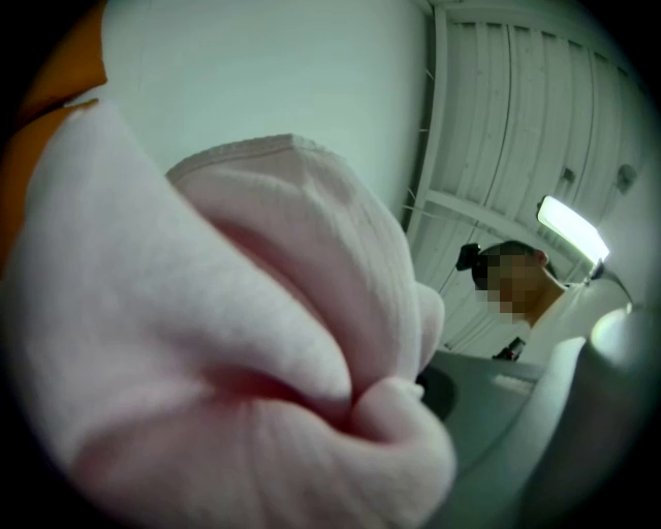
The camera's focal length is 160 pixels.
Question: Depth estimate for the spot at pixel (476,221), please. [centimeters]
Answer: 130 cm

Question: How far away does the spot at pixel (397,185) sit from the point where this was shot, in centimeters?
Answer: 152 cm

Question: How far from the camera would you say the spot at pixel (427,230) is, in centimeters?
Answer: 180 cm

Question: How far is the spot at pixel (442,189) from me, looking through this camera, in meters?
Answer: 1.45 m

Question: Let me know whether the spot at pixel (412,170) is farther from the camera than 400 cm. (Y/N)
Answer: N

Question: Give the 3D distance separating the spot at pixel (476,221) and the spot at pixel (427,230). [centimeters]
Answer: 61 cm

